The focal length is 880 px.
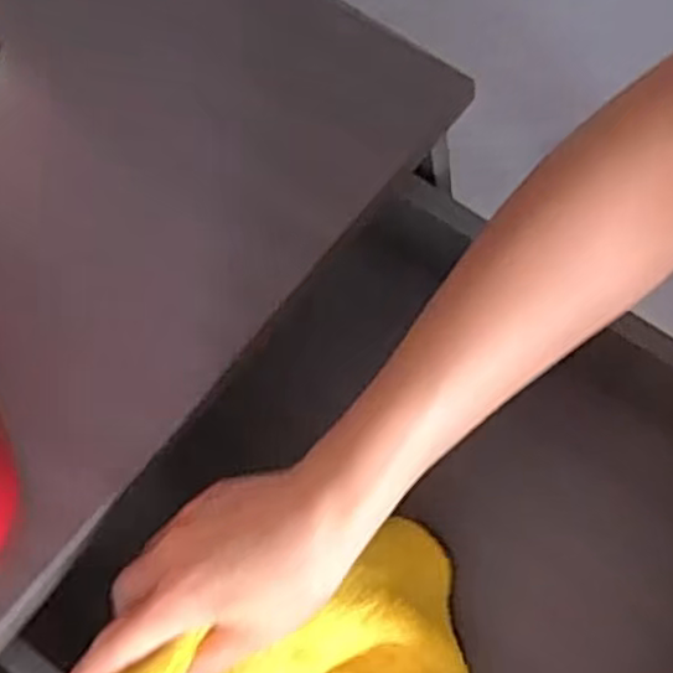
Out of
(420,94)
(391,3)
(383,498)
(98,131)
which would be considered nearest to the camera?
(383,498)

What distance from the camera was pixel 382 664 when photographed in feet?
1.572

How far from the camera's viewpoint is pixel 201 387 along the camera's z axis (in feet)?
1.704

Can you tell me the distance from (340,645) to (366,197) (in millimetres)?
234

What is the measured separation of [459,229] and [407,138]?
80 millimetres

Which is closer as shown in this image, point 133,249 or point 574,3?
point 133,249

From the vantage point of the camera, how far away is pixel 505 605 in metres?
0.545

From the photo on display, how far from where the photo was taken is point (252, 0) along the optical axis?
53.7 cm

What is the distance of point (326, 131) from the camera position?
0.509 metres

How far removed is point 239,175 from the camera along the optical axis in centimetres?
52.2

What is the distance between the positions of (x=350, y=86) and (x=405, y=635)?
305 mm

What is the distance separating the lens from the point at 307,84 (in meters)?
0.517

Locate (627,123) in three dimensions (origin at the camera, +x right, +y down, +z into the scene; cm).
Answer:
(11.5, -8.4, 34.1)

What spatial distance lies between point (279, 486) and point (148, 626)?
84mm

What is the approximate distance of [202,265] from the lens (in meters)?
0.533

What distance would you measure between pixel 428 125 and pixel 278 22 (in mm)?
106

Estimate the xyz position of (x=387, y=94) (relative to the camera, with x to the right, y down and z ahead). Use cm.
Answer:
(3.1, -13.6, 51.3)

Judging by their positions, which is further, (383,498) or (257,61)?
(257,61)

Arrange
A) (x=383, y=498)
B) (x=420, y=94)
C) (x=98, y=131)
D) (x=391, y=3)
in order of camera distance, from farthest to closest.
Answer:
(x=391, y=3) → (x=98, y=131) → (x=420, y=94) → (x=383, y=498)

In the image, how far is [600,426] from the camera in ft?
1.853

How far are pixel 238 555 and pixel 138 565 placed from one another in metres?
0.070

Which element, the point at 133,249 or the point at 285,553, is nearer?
the point at 285,553

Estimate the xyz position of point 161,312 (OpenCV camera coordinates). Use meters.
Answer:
(-0.099, -0.012, 0.536)
